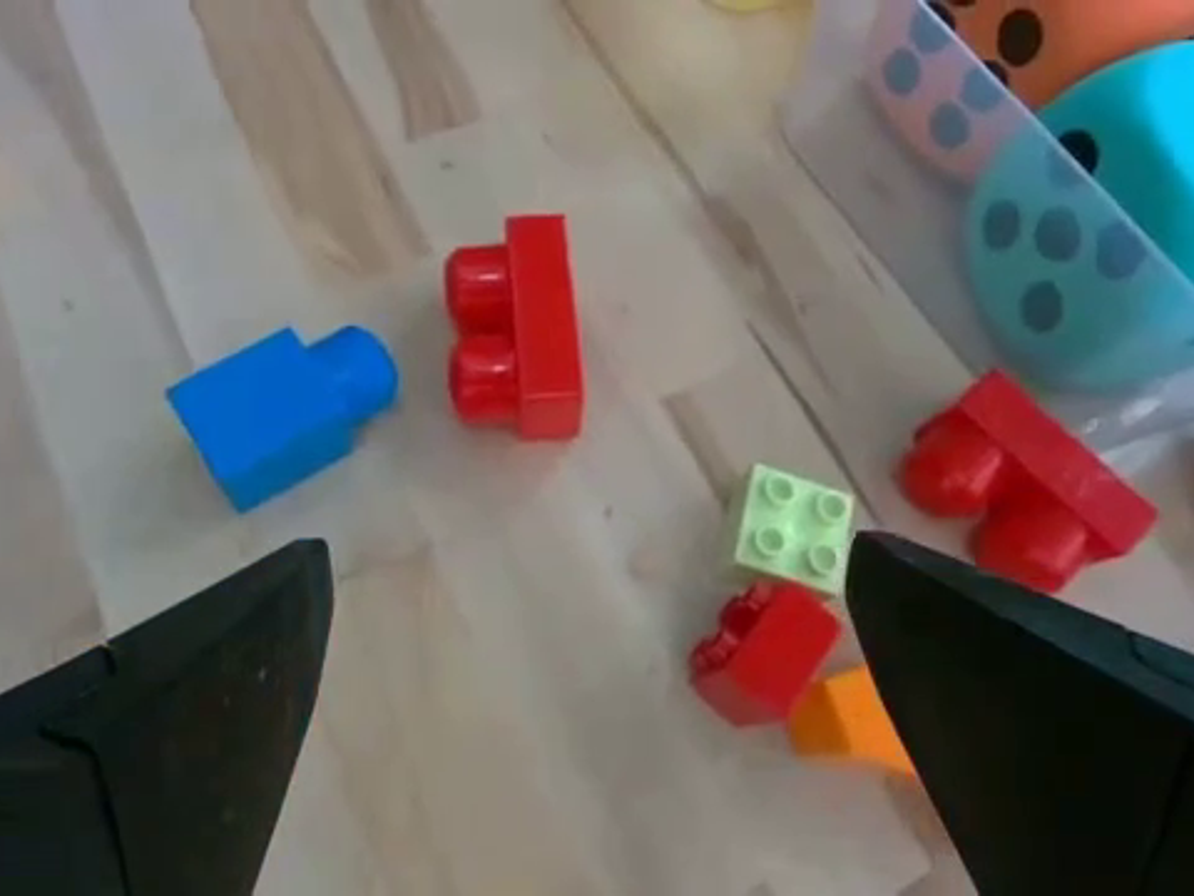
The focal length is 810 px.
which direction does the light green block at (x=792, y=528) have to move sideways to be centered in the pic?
Left

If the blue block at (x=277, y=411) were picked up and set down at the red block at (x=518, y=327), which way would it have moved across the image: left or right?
Right

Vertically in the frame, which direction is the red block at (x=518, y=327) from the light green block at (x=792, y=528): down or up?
Up

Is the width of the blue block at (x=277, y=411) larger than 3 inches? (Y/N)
N

